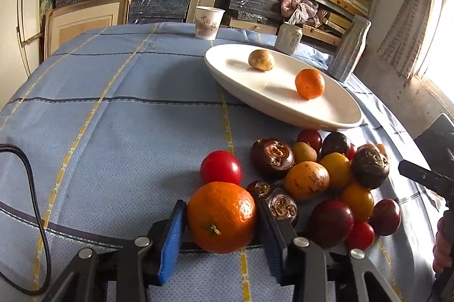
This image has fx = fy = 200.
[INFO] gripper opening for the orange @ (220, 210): 4.0 cm.
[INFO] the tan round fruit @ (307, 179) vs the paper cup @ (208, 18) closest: The tan round fruit.
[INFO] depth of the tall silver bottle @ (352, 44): 36.6 cm.
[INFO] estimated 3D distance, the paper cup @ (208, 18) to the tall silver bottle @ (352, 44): 38.5 cm.
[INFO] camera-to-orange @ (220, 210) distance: 10.4 cm.
